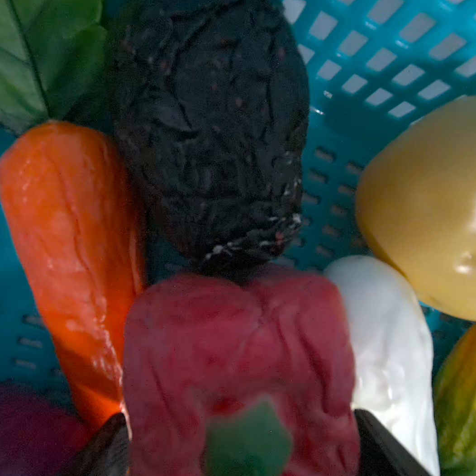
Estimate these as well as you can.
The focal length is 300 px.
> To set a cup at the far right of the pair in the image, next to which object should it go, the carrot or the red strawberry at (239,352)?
the red strawberry
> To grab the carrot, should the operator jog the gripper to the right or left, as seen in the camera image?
left
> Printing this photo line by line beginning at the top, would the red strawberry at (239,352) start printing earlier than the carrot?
no
